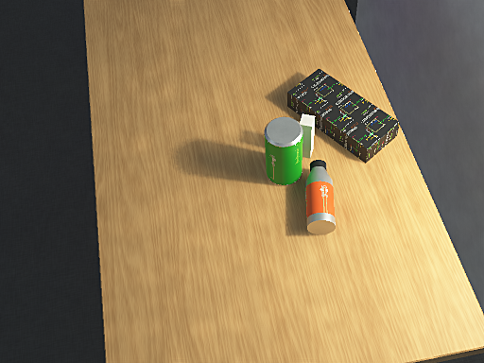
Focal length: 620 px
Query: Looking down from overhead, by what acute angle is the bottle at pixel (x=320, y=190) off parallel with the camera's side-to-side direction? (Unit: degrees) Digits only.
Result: 88
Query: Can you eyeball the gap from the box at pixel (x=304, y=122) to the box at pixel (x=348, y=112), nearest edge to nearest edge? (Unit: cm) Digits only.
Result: 4.1
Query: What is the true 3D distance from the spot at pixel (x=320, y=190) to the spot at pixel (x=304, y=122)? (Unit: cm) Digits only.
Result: 12.6
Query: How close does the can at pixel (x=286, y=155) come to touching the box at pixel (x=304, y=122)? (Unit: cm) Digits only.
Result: 1.2
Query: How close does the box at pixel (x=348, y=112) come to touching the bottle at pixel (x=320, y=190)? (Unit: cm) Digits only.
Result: 6.6
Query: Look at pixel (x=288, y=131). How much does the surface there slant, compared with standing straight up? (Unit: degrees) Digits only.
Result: 90
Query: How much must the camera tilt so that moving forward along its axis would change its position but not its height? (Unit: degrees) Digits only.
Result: 55
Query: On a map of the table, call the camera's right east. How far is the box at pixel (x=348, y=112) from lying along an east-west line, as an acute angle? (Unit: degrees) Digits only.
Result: 47
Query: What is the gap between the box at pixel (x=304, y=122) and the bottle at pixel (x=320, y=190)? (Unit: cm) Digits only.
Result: 3.2
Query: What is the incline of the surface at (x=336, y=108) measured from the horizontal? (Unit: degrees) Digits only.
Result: 0
